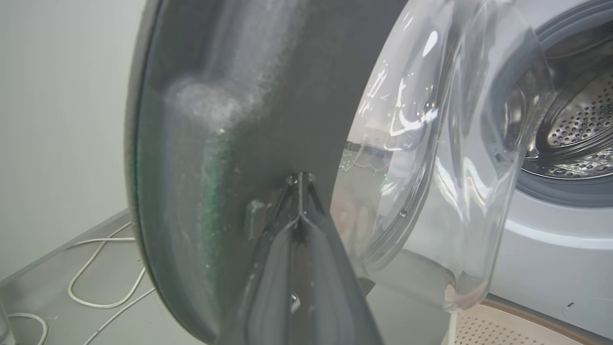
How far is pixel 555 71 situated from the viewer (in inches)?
14.66

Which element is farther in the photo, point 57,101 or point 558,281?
point 57,101

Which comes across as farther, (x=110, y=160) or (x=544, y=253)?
(x=110, y=160)

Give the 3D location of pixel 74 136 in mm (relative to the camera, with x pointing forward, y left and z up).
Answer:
(699, 704, 90)

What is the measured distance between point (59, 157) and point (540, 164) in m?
1.231

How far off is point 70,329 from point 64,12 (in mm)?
815

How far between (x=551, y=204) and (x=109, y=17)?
1197mm

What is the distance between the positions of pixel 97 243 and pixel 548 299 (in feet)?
4.220

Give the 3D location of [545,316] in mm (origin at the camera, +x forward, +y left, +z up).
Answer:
(531, -585, -364)

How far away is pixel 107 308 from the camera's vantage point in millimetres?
587

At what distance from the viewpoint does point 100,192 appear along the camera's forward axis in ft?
2.631

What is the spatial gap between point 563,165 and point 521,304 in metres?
0.366

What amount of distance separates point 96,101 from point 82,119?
68 millimetres

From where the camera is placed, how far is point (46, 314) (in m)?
0.569

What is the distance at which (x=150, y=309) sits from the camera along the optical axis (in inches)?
23.12

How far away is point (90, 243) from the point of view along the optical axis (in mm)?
770

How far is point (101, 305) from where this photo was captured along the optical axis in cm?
59.1

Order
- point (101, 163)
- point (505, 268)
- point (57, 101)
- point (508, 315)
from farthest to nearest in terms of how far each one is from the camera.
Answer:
point (101, 163) → point (57, 101) → point (505, 268) → point (508, 315)

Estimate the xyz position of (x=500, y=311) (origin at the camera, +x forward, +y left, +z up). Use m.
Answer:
(0.431, -0.375, -0.278)

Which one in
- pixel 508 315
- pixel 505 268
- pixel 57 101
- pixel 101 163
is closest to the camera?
pixel 508 315

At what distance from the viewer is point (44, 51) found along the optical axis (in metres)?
0.584

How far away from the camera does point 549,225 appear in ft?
1.480

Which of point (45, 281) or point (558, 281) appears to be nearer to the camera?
point (558, 281)
